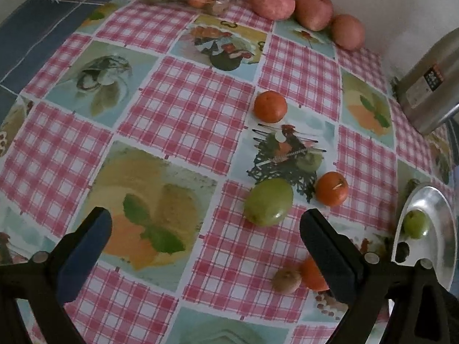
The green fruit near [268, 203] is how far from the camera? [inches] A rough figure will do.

7 inches

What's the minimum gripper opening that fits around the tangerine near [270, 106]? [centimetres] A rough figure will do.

4 centimetres

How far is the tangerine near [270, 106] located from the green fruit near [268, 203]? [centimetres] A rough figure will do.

10 centimetres

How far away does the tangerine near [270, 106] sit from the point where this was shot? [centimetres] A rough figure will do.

23 centimetres

